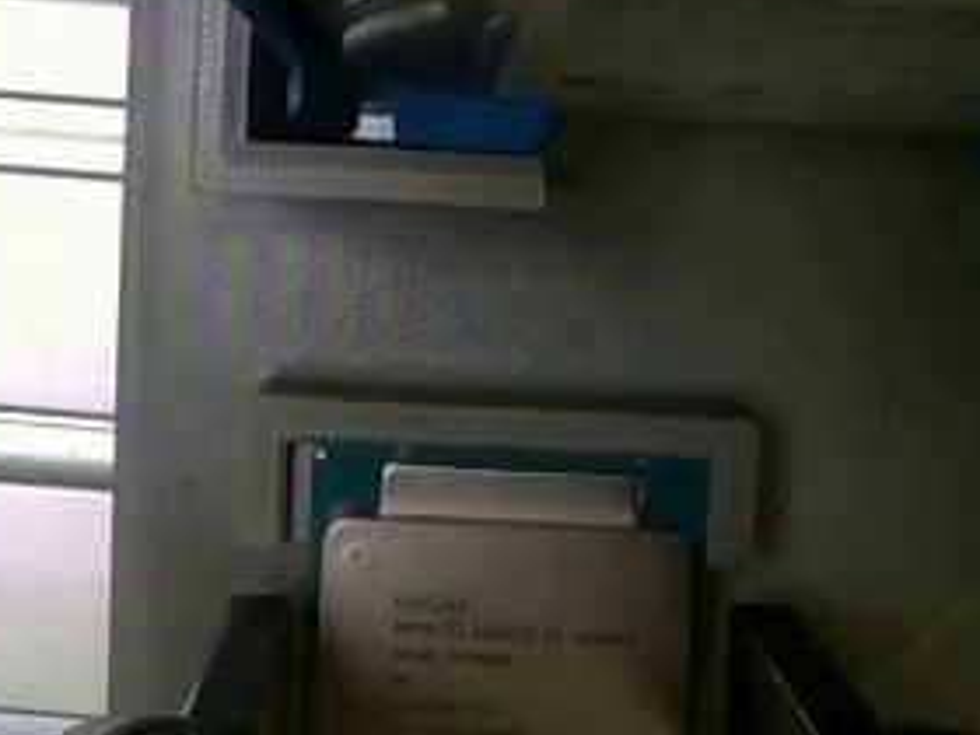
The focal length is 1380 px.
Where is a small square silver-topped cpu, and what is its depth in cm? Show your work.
Position in the image: (495, 663)
Opposite edges: (315, 678), (686, 693)
Size in the image = √((686 - 315)² + (693 - 678)²) = 371 px
Physical size ≈ 4.1 cm
Depth = focal length · physical size / size in the image = 1380 · 4.1 / 371 = 15.3 cm
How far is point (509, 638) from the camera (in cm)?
15.4
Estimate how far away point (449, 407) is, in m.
0.157
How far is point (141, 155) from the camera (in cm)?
16.6
